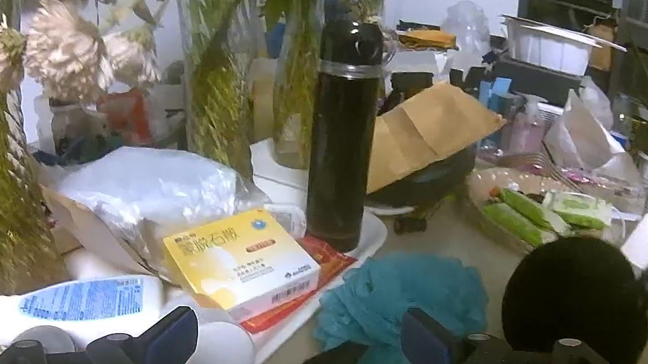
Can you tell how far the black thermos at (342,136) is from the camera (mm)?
401 mm
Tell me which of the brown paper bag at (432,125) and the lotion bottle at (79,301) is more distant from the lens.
the brown paper bag
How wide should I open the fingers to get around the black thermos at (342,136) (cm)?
6.1 cm
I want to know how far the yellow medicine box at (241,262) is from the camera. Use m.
0.359 m
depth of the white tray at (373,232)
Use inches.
18.7 in
